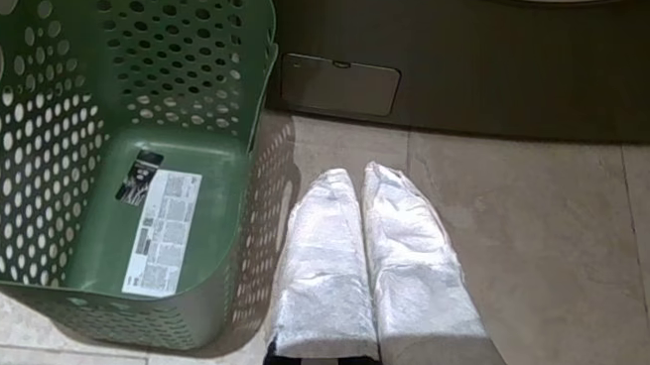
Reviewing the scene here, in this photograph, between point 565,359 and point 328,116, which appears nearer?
point 565,359

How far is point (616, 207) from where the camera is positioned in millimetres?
961

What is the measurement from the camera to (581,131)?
0.965 metres

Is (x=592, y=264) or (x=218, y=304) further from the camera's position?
(x=592, y=264)

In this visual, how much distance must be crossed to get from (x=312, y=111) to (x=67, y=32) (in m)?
0.359

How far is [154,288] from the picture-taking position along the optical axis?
2.751 feet

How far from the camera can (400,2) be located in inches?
29.98

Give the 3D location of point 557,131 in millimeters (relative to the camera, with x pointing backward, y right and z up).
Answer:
(-966, 345, 77)

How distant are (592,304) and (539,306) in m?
0.079

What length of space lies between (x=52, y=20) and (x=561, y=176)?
732 mm

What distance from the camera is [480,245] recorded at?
0.915 m

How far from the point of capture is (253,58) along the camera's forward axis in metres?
0.790

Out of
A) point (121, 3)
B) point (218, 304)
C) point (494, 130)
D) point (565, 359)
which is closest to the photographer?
point (218, 304)

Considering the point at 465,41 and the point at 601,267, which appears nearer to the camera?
the point at 465,41

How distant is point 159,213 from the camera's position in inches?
35.01

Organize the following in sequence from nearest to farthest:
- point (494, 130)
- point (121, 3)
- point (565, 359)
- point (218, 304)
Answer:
point (218, 304)
point (121, 3)
point (565, 359)
point (494, 130)

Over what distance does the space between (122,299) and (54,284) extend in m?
0.294

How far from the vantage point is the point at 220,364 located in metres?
0.790

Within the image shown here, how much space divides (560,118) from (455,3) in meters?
0.289

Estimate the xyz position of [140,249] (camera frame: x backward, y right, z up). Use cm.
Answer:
(-86.1, -24.9, -8.9)

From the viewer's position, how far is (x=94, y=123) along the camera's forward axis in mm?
871

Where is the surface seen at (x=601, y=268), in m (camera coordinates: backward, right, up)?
(-0.914, 0.393, -0.121)

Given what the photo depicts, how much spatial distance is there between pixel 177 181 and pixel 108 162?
3.97 inches
